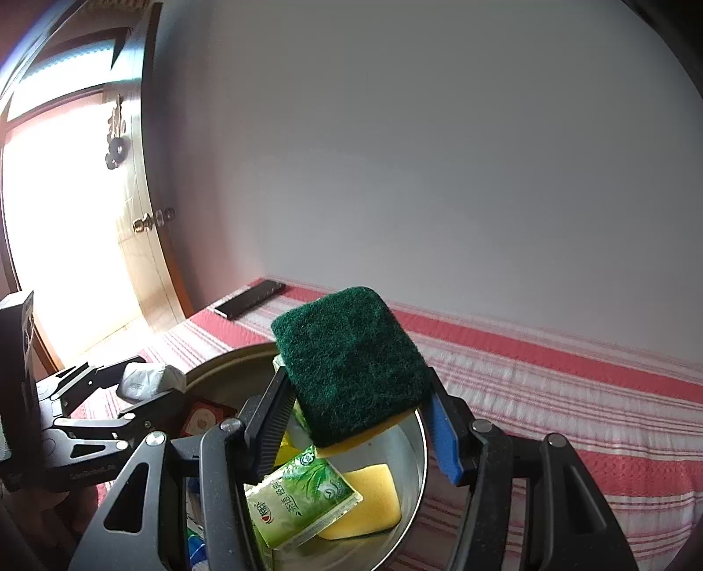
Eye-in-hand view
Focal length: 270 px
green-and-yellow sponge pixel = [352, 365]
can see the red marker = no
measured depth of the spot at pixel [465, 250] = 37.0 cm
nearer item, the spot at pixel [375, 95] vs the spot at pixel [225, 282] = the spot at pixel [375, 95]
